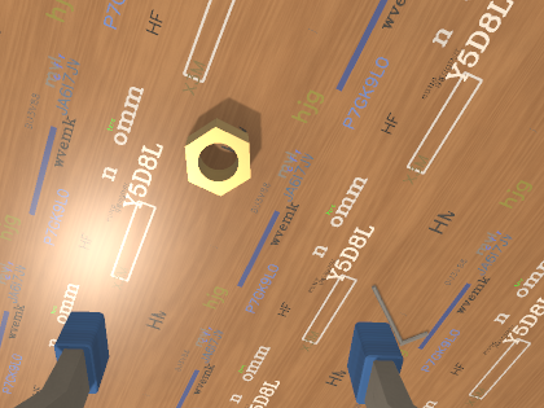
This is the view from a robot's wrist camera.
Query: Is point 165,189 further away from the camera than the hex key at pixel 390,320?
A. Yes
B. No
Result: B. No
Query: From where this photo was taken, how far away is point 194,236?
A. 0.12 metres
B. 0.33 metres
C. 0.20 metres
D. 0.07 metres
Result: B. 0.33 metres
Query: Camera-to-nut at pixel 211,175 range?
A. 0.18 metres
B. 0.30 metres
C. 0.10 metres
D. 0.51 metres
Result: B. 0.30 metres
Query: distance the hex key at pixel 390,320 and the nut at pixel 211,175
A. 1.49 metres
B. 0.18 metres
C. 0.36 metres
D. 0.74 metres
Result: B. 0.18 metres
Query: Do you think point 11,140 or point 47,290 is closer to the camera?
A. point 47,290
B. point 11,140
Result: B. point 11,140
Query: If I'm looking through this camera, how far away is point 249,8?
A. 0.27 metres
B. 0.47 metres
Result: A. 0.27 metres
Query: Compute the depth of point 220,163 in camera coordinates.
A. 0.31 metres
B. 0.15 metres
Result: A. 0.31 metres
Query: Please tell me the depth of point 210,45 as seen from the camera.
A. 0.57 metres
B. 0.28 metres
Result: B. 0.28 metres
